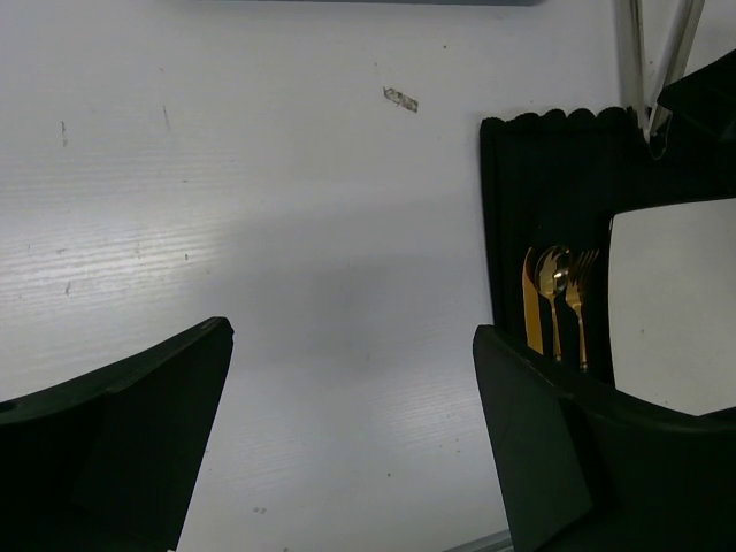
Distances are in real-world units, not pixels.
Measure point (474, 296) to point (420, 91), straight line. Say it as you would aloud. Answer: seventeen centimetres
What's the camera's distance to point (25, 30)? Say it as you would aloud. Answer: twenty-eight centimetres
What's the z-distance of point (37, 70) from the camera? Say it as you would aloud. Answer: twenty-nine centimetres
What's the range from the camera to point (420, 91)? Say it as you would aloud. Answer: thirty-six centimetres
how about the small scrap at (400, 100), is it farther than 20 centimetres from the camera Answer: yes
